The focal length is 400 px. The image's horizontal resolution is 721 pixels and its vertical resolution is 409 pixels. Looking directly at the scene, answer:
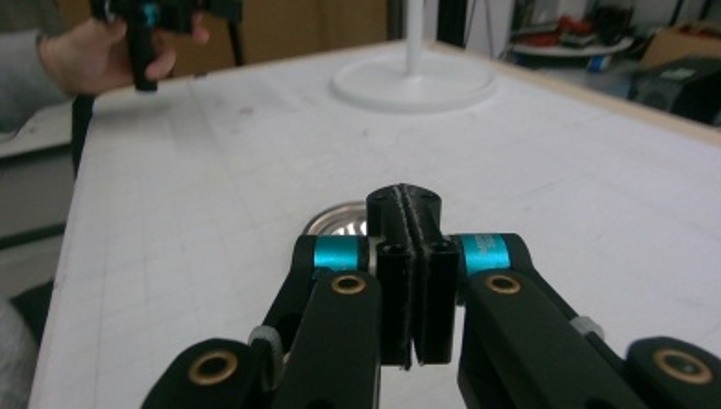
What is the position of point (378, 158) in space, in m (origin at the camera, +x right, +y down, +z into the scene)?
(0.015, -0.040, 0.351)

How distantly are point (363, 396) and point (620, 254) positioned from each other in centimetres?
24.3

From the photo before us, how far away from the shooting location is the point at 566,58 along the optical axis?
282.9 cm

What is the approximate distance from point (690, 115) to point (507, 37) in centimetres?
136.2

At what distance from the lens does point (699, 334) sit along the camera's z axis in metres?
0.19

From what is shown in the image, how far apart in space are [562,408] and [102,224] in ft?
1.06

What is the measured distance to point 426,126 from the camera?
0.41 metres

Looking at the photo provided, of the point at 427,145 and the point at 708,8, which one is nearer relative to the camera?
the point at 427,145

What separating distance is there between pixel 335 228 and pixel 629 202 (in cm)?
20.4

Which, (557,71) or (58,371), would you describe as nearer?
(58,371)

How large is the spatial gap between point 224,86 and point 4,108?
9.48 inches

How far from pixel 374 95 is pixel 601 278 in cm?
31.1

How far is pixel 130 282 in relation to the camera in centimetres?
23.9

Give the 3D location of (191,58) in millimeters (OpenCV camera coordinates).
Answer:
(-754, -652, 1781)

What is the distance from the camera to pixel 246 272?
24.0cm

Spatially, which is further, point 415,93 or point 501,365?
point 415,93

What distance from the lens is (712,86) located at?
143.7cm

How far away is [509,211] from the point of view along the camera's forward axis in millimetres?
276

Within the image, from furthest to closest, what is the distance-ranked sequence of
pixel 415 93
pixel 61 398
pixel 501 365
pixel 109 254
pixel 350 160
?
1. pixel 415 93
2. pixel 350 160
3. pixel 109 254
4. pixel 61 398
5. pixel 501 365

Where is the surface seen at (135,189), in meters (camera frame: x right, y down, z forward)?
(-0.185, -0.012, 0.329)

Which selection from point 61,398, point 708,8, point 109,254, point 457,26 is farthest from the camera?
point 708,8

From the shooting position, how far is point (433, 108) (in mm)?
432

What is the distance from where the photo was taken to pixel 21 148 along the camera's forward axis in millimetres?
1810
